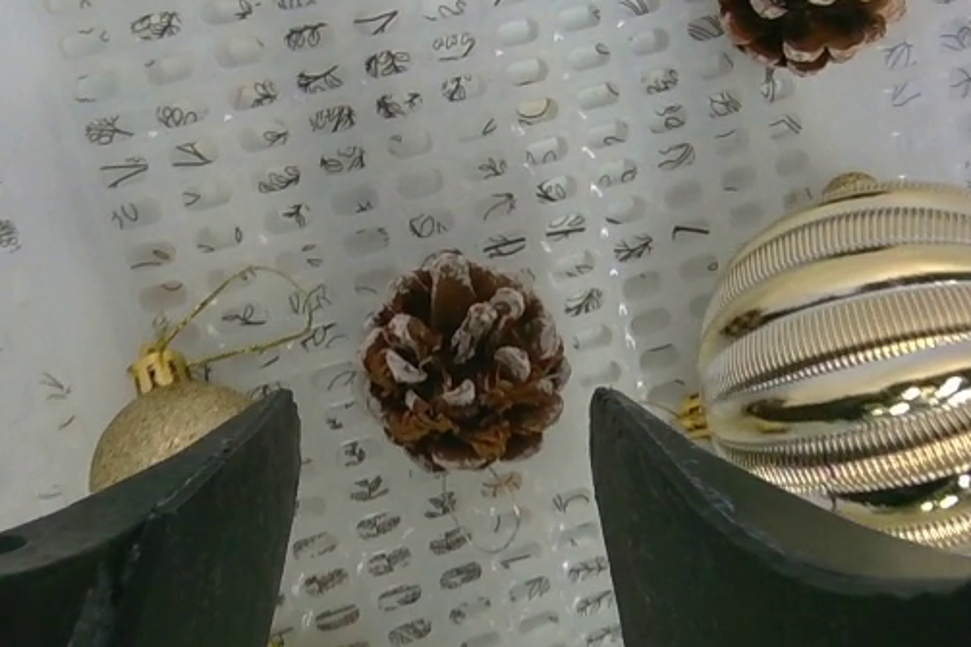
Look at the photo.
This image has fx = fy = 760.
Which side of the small glitter ball at (166, 431) is the inner side, facing the frosted pinecone at (464, 362), in the image, left or right? Answer: right
Which way, right or left in the camera's view, would the small glitter ball at (166, 431) move if kicked on the side turned away from the frosted pinecone at (464, 362)? Answer: right
If the image were rotated by two quarter turns, would the ribbed gold bauble at (885, 356) sit on the left or right? Answer: left
